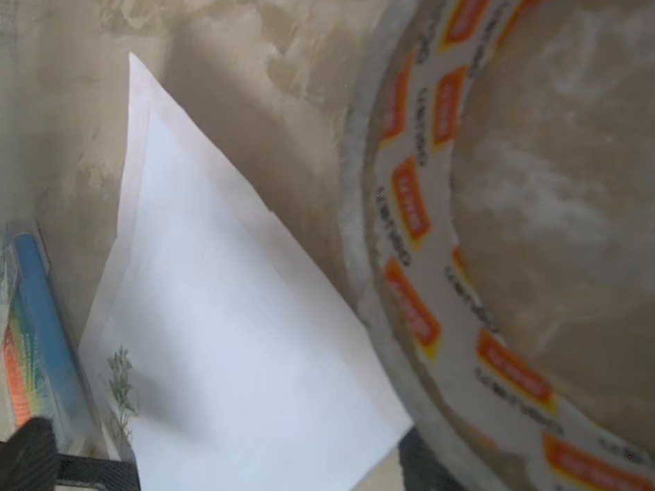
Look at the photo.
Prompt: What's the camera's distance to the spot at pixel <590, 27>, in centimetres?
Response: 7.9 centimetres.

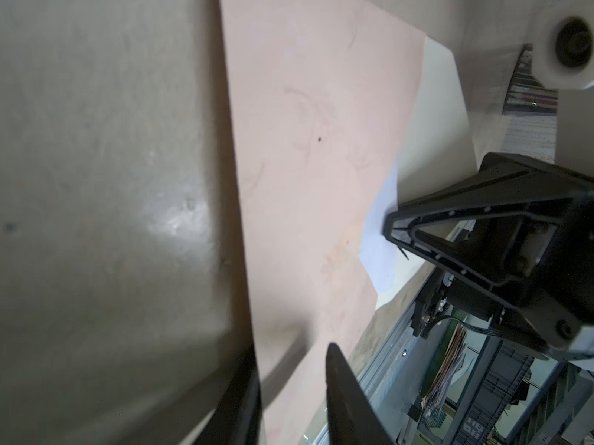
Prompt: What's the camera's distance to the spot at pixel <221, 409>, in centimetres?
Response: 6.6 centimetres.

